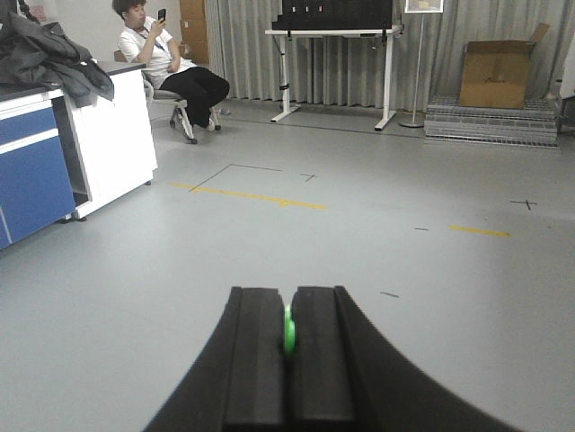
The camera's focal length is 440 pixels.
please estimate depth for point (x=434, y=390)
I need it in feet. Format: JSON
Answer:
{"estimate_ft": 0.3}
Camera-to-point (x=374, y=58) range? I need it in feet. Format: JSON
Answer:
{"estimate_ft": 14.3}
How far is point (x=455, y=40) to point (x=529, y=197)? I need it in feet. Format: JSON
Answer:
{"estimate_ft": 7.0}
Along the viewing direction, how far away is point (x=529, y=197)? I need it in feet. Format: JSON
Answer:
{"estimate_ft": 8.4}
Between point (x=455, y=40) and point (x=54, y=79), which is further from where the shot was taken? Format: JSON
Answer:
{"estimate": "point (x=455, y=40)"}
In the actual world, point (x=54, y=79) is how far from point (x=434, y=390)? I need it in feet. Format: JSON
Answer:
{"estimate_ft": 8.0}
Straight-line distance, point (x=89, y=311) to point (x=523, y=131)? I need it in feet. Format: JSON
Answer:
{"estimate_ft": 10.5}
